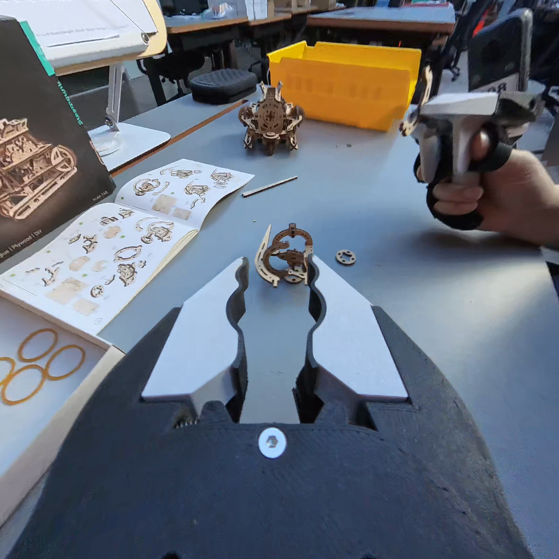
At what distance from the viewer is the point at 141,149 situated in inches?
16.57

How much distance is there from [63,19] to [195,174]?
0.21m

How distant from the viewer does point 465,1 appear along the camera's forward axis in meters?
2.84

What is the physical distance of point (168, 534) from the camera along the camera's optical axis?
39 mm

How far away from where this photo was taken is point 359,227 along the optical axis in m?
0.30

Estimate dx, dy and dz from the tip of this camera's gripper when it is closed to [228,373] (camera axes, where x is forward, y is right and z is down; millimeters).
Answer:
(-83, -15, 42)

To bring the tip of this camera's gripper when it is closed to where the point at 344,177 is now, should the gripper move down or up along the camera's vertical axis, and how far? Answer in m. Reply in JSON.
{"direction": "up", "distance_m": 0.150}

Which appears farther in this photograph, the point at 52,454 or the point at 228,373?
the point at 52,454

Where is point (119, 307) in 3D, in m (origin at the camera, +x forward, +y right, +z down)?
(0.218, -0.149, 0.026)

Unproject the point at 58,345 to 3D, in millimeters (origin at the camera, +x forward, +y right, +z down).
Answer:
(195, -183, 55)

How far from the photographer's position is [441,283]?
243mm

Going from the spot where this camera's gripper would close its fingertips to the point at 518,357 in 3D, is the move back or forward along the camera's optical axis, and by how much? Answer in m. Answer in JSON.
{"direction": "forward", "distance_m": 0.041}

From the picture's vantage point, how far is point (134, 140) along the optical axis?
0.44 m

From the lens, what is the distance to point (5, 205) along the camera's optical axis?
240 millimetres

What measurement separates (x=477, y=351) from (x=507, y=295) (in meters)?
0.09

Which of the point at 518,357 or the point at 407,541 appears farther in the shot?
the point at 518,357

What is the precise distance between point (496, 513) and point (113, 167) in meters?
0.51

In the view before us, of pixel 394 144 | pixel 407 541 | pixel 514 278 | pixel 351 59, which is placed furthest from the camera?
pixel 351 59

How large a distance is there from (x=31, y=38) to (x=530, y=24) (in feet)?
1.51

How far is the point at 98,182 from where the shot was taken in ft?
1.04

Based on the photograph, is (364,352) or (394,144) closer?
(364,352)

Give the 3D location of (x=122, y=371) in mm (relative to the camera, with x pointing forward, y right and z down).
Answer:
(69, -46, 27)

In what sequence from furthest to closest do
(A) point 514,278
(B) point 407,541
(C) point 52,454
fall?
1. (A) point 514,278
2. (C) point 52,454
3. (B) point 407,541

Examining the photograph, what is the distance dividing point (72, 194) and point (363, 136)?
50.3cm

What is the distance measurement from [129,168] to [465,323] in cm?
50.6

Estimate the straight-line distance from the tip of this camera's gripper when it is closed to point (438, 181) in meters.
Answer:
0.21

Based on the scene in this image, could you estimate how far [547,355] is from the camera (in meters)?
0.20
